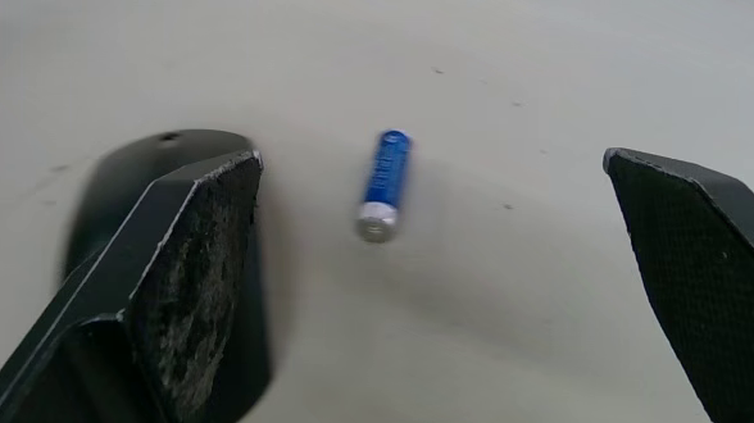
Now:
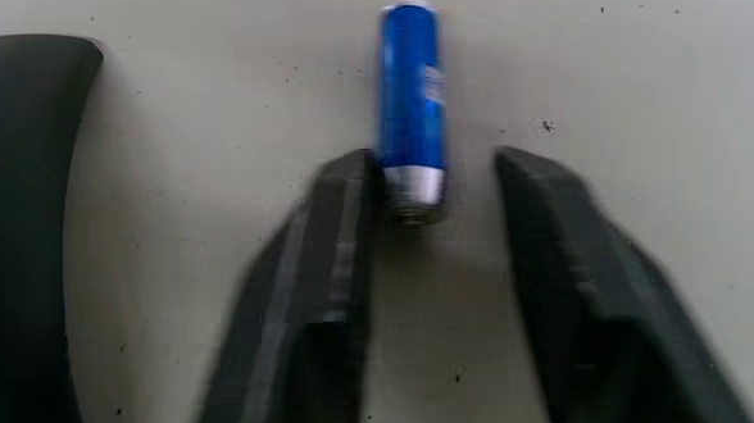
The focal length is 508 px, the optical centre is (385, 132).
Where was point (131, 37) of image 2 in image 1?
[268, 137]
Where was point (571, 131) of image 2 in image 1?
[521, 206]
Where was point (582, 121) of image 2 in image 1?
[528, 201]
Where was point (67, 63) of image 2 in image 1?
[241, 141]
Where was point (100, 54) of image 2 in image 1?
[252, 143]
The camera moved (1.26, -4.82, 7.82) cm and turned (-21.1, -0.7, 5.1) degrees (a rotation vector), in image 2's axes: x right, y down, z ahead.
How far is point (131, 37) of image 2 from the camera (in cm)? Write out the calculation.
Same point in image 1: (268, 137)
Lens distortion: small
Corrected for the turn = (268, 137) rotated by (21.1, 0.7, -5.1) degrees = (260, -47)
Parallax in x = 260 - 131 = 129 px
Pixels from centre = 260 - 385 = -125 px
Depth = (focal length * move right - pixels from centre * move ahead) / parallax = (508 * 1.26 - (-125) * 7.82) / 129 = (640.08 - (-977.5)) / 129 = 1617.58 / 129 = 12.5 cm
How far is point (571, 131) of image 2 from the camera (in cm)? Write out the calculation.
Same point in image 1: (521, 206)
Lens distortion: small
Corrected for the turn = (521, 206) rotated by (21.1, 0.7, -5.1) degrees = (528, 3)
Parallax in y = 3 - 131 = -128 px
Pixels from centre = 3 - 132 = -129 px
Depth = (focal length * move down - pixels from centre * move ahead) / parallax = (508 * (-4.82) - (-129) * 7.82) / (-128) = (-2448.56 - (-1008.78)) / (-128) = -1439.78 / (-128) = 11.2 cm
